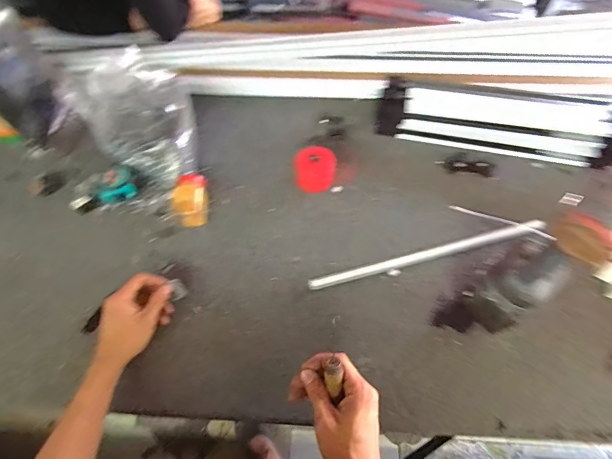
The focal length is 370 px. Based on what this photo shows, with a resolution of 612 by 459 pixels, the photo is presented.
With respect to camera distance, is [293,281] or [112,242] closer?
[293,281]

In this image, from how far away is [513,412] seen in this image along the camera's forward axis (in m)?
0.50

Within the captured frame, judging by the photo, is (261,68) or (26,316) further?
(261,68)

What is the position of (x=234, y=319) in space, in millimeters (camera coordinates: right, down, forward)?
(-112, 142, 583)

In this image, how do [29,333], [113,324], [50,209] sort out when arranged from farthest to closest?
[50,209], [29,333], [113,324]

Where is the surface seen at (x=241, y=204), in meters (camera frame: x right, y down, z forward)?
(-0.118, -0.045, 0.682)

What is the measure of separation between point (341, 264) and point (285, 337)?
14.5cm

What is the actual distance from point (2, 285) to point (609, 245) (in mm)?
864

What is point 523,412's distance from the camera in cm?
50.2

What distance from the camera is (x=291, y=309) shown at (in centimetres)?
58.9

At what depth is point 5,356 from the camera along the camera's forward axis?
1.898 ft

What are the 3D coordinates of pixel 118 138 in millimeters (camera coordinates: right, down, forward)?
(-332, -161, 663)

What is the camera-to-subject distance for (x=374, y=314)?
57.9cm

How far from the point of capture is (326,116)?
77.7 cm

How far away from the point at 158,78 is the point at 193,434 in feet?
4.88

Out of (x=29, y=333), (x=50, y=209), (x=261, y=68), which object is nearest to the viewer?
(x=29, y=333)

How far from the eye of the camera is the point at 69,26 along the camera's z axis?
3.205ft

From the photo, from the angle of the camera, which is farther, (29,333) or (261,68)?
(261,68)

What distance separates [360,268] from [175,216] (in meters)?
0.34

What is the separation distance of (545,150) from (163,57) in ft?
2.43

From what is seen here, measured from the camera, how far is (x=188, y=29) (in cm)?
89.3

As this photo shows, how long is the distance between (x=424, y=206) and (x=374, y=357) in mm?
264

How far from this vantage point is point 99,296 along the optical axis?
62.5 centimetres
